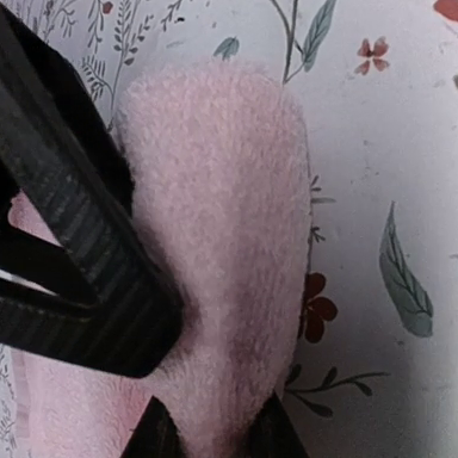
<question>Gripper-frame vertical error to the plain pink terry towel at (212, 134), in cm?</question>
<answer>up 6.2</answer>
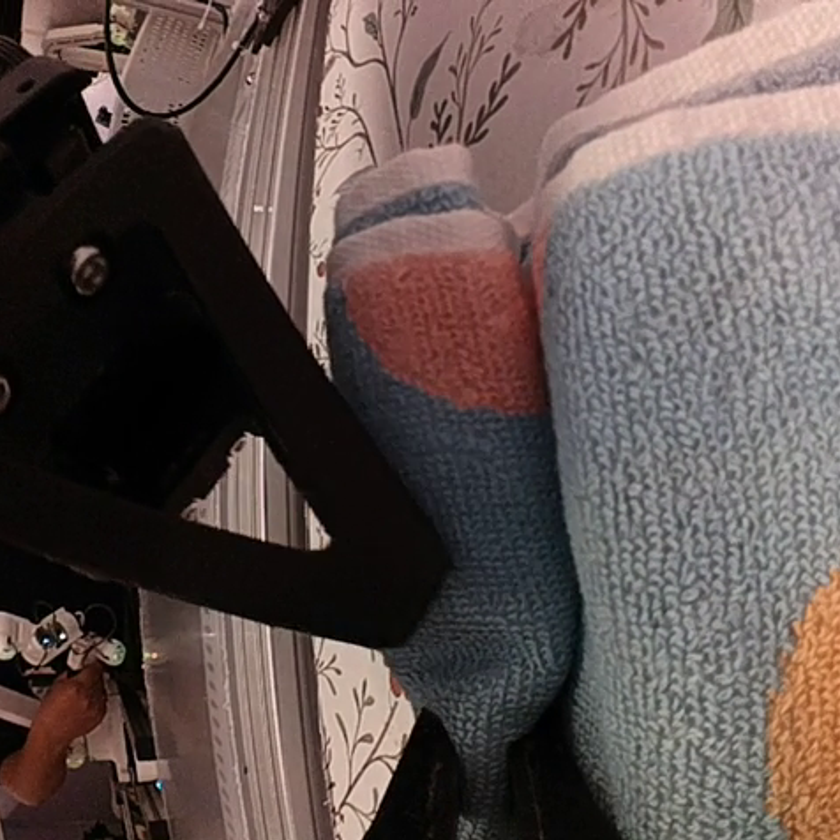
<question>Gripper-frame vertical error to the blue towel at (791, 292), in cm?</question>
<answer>up 7.4</answer>
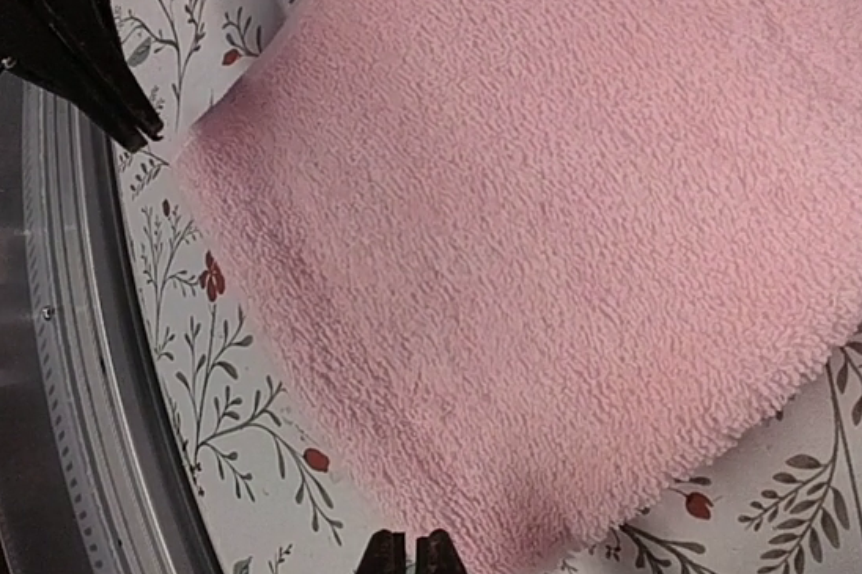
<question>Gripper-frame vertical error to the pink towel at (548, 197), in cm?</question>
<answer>up 5.7</answer>
